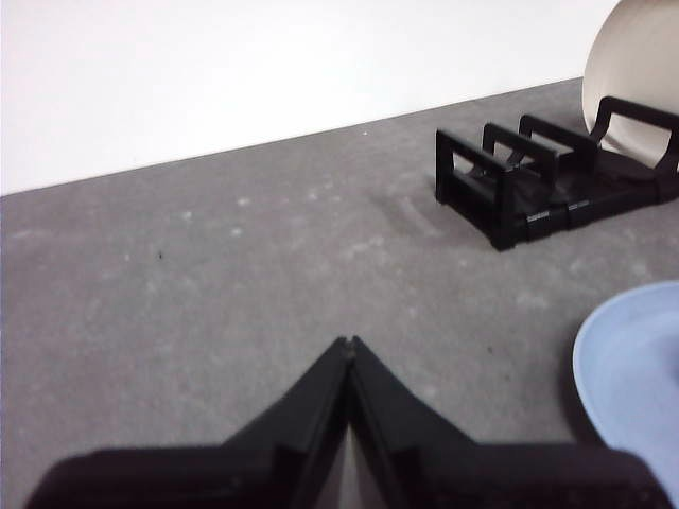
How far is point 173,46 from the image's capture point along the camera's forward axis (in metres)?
0.637

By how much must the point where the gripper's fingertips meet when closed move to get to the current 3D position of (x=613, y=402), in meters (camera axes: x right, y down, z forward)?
(0.147, 0.052, 0.146)

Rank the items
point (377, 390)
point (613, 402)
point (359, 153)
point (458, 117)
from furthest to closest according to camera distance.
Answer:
1. point (458, 117)
2. point (359, 153)
3. point (613, 402)
4. point (377, 390)

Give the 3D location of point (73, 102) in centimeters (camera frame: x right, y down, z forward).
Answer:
(-35.9, -20.1, 63.5)

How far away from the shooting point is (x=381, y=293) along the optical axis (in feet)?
1.269

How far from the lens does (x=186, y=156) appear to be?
0.712 m

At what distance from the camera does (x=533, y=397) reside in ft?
0.938

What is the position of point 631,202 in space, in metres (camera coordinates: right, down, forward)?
(0.262, -0.049, 0.447)

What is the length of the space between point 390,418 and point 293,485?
0.99 inches

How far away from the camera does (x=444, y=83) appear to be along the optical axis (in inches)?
30.73

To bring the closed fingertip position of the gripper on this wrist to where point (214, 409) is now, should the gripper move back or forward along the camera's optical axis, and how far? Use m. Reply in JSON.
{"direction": "forward", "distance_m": 0.179}

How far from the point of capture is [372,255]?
1.431ft

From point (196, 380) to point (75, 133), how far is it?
1.607ft

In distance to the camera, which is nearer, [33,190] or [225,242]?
[225,242]

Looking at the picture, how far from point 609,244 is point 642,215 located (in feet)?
0.207

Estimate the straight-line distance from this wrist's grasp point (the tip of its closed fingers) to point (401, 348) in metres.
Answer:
0.214

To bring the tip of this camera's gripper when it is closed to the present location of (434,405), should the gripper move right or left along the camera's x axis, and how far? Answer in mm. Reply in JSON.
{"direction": "right", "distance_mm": 51}

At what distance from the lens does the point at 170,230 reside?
51.7cm

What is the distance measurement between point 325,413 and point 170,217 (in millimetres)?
502

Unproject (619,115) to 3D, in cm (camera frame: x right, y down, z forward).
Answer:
(28.7, -14.8, 51.2)

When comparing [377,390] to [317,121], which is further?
[317,121]

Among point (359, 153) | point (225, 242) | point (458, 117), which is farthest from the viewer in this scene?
point (458, 117)

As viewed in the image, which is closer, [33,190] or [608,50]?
[608,50]

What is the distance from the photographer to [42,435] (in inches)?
11.77

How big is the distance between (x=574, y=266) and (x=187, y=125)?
1.795ft

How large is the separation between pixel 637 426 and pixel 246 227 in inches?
14.95

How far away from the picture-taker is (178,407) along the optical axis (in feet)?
1.006
